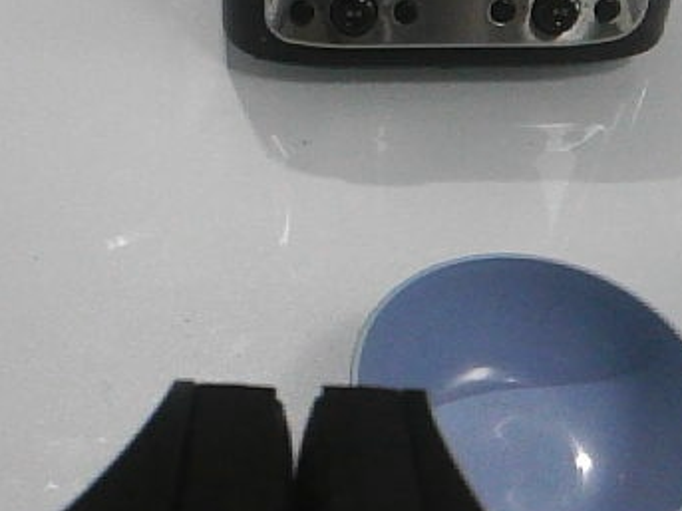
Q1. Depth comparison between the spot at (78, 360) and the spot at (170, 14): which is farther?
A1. spot at (170, 14)

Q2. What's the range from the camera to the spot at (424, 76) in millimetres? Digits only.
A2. 601

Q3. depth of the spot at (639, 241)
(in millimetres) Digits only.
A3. 507

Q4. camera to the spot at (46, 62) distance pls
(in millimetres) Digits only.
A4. 600

